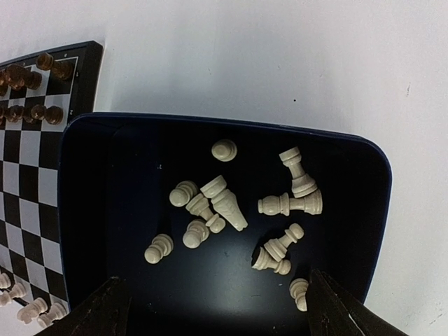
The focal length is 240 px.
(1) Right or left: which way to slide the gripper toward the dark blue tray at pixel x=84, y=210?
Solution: left
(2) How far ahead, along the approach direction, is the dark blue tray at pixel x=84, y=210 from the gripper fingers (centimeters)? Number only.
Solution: 6.1
